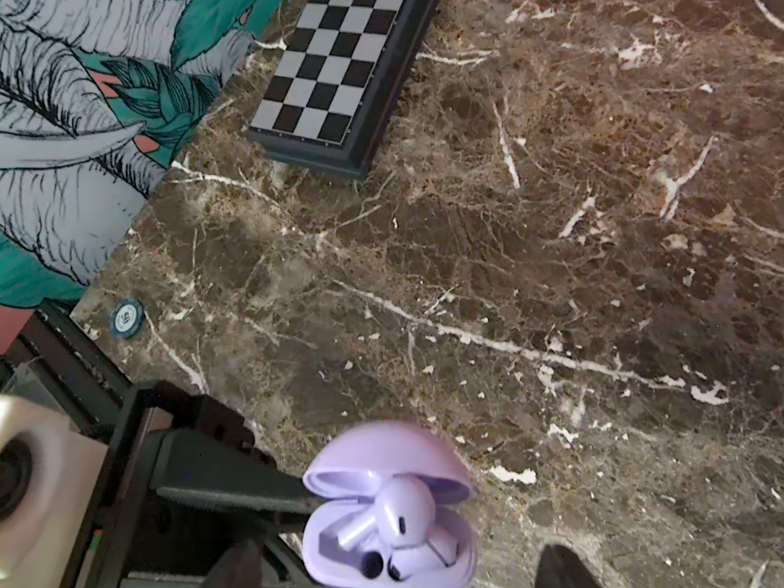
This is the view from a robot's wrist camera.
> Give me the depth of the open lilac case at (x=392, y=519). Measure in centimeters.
13.9
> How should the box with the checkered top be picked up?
Grip it firmly by its sides, keeping it level
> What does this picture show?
A brown marbled surface holds a folded chessboard box, a small round chip and an open purple earbud case near black gripper parts, with an illustrated design in the corner.
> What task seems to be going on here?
Possibly handling the earbuds or their case
